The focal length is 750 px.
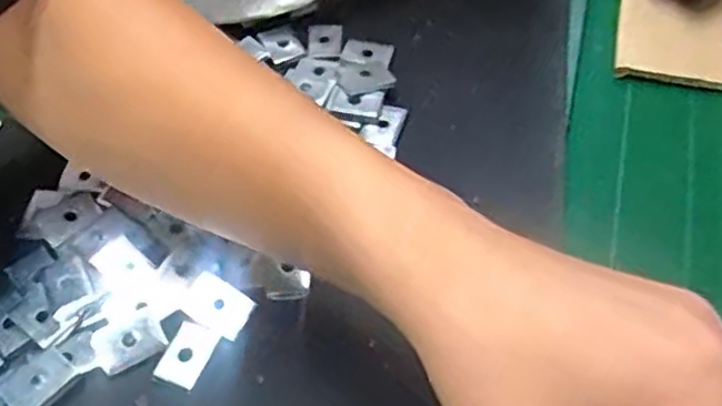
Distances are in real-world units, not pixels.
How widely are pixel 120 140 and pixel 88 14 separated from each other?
0.166 ft

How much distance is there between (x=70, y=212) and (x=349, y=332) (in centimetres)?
14.9

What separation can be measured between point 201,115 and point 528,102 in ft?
0.665

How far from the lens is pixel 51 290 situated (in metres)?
0.330

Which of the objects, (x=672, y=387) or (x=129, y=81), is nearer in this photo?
(x=672, y=387)

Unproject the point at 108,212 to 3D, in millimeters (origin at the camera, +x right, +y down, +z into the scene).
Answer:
(-121, 5, 358)

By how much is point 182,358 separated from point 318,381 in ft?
0.191

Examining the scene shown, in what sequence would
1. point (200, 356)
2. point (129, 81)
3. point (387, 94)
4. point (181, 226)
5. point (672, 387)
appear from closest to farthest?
1. point (672, 387)
2. point (129, 81)
3. point (200, 356)
4. point (181, 226)
5. point (387, 94)

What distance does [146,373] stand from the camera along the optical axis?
1.042 feet

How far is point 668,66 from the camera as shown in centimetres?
42.9

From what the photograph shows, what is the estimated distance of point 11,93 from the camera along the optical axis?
12.07 inches

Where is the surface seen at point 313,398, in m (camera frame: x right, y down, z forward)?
(-0.020, 0.081, 0.308)

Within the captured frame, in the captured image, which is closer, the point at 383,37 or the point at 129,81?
the point at 129,81

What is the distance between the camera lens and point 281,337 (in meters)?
0.324

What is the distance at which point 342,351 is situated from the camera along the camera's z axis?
318mm

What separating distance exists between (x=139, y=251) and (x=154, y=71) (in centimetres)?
10.0

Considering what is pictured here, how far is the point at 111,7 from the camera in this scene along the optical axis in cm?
29.1

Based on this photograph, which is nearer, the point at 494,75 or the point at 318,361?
the point at 318,361

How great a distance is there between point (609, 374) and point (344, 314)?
0.485ft

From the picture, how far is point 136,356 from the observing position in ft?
1.042

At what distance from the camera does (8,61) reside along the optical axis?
29.8 centimetres

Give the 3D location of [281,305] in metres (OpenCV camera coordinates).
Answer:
(-0.035, 0.046, 0.332)

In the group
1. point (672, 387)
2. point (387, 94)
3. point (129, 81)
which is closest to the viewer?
point (672, 387)
